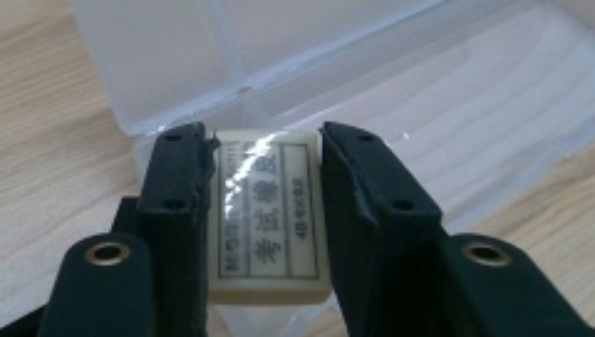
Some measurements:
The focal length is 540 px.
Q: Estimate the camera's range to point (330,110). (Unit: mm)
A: 204 mm
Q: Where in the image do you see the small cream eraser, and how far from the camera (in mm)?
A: (264,216), 99 mm
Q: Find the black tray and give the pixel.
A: black tray not visible
